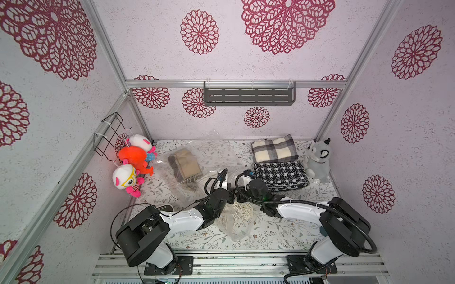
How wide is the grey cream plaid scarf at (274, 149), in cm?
17.3
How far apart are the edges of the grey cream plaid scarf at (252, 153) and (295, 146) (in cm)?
27.2
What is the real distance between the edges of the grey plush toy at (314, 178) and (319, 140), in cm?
22.0
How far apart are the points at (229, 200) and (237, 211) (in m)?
0.088
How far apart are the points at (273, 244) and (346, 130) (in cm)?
74.7
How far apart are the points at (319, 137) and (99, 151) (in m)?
1.282
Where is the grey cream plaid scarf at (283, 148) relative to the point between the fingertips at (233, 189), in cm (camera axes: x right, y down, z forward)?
31.8, -21.4, 21.2
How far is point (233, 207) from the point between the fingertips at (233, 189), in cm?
9.2
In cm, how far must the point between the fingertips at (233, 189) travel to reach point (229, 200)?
10.5
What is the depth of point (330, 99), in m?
1.044
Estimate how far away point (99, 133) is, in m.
0.747
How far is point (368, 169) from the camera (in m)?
0.848
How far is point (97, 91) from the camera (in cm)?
76.5
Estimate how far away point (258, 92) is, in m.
0.949
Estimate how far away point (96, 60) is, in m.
0.758
